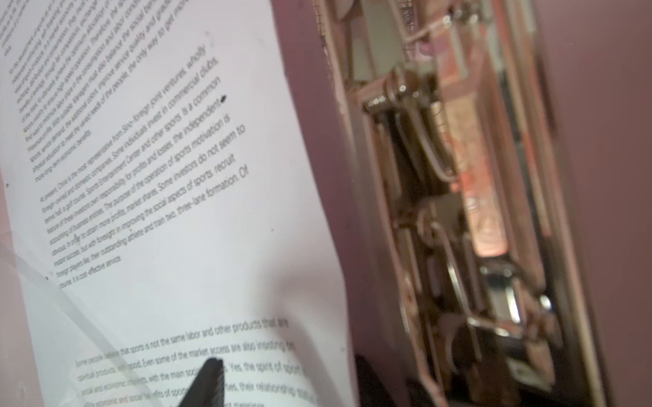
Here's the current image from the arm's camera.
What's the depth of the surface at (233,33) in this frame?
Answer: The surface at (233,33) sits about 0.084 metres away.
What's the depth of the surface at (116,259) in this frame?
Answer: The surface at (116,259) sits about 0.136 metres away.
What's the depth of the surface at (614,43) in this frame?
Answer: The surface at (614,43) sits about 0.052 metres away.
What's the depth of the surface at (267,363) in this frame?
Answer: The surface at (267,363) sits about 0.108 metres away.
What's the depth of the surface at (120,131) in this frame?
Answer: The surface at (120,131) sits about 0.121 metres away.
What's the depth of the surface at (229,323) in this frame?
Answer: The surface at (229,323) sits about 0.110 metres away.
